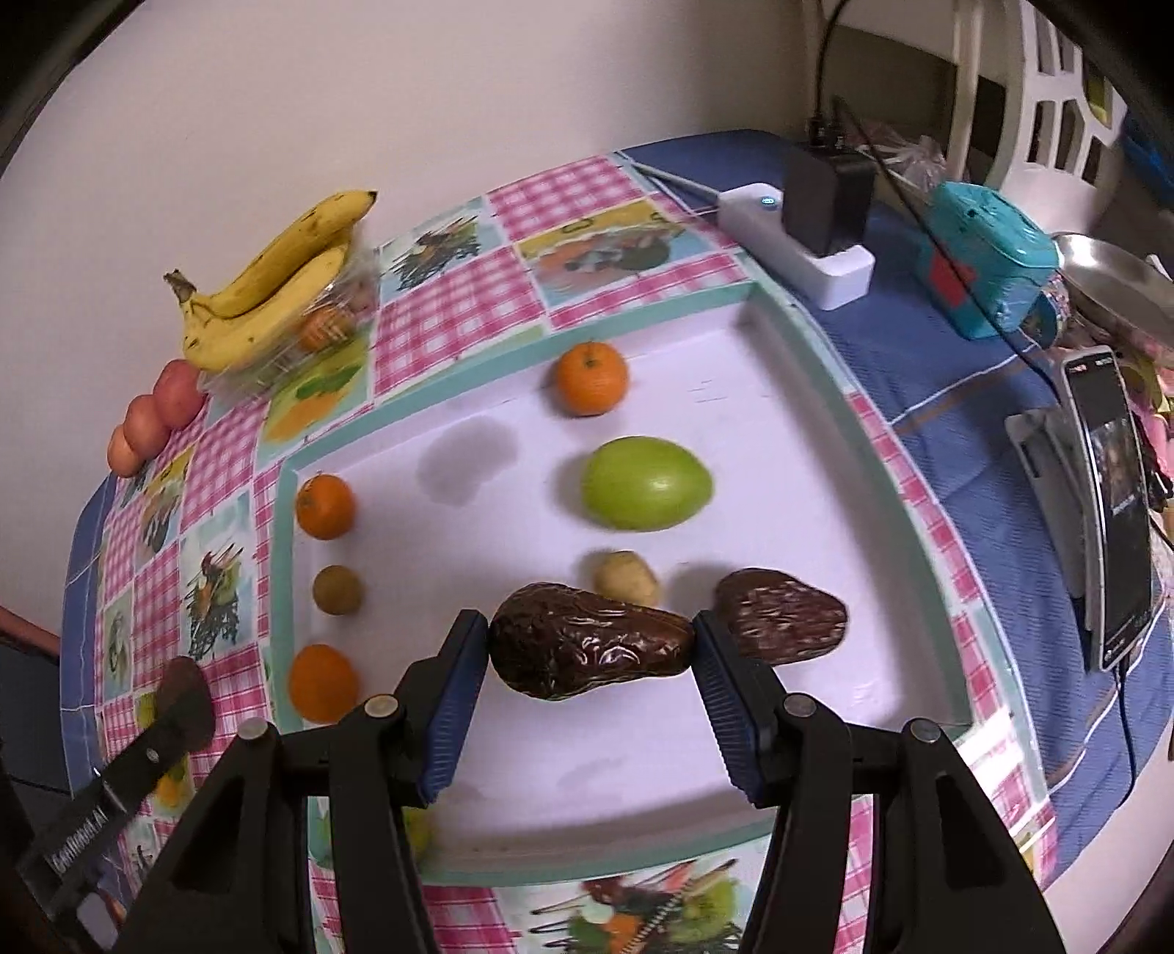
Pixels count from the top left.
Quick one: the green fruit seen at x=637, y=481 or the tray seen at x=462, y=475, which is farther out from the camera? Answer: tray
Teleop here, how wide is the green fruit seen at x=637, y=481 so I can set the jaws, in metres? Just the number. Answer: 0.035
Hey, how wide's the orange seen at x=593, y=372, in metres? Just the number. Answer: 0.034
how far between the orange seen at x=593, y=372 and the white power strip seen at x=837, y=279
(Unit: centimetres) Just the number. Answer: 16.0
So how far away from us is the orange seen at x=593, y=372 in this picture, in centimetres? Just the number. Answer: 19.9
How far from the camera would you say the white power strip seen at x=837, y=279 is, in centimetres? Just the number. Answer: 20.9
